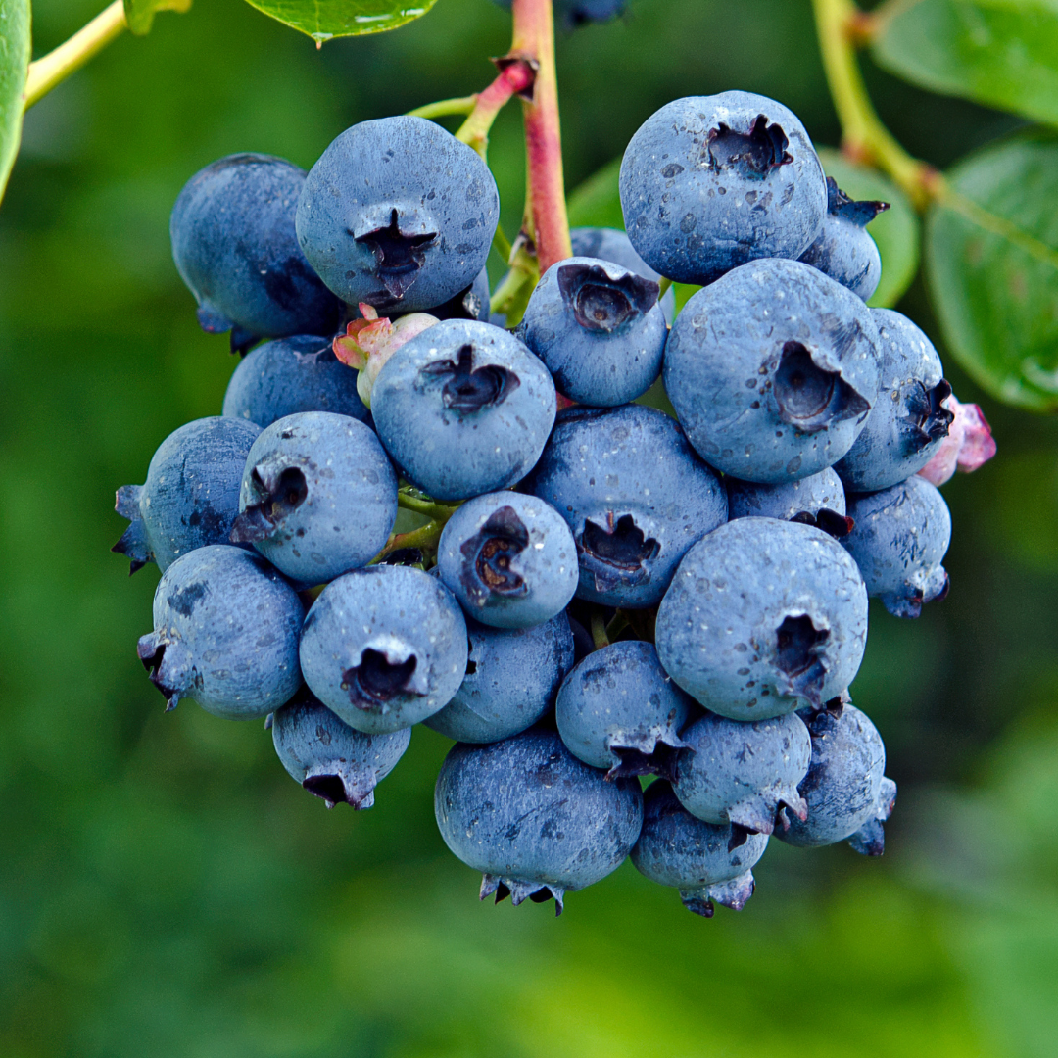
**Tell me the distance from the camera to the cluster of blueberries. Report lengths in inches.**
4.7

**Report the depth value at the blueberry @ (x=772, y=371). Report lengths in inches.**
4.5

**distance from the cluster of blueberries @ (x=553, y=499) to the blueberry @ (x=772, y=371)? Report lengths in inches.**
0.8

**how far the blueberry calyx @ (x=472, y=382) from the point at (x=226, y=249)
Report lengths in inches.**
1.3

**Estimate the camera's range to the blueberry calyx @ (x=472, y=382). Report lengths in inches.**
4.5

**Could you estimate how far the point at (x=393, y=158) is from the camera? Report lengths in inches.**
4.7

